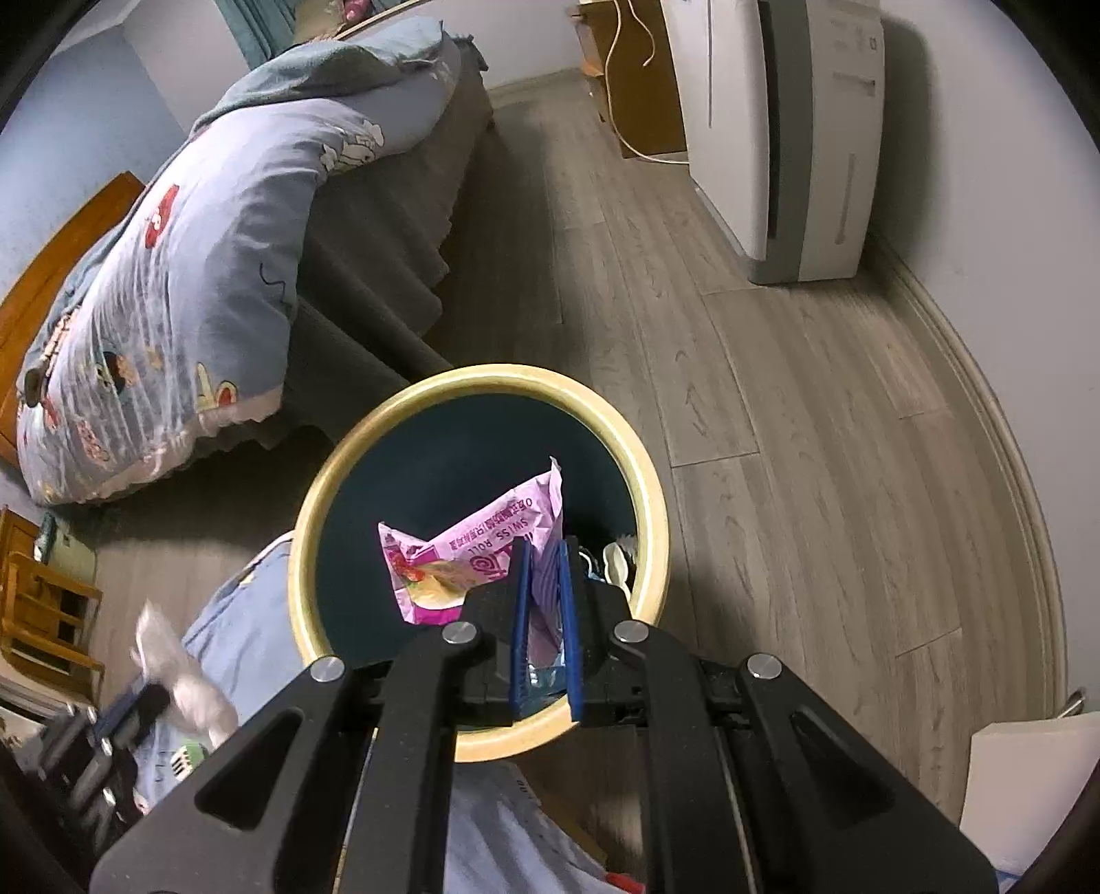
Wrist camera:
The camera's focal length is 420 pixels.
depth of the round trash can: 34.2 centimetres.
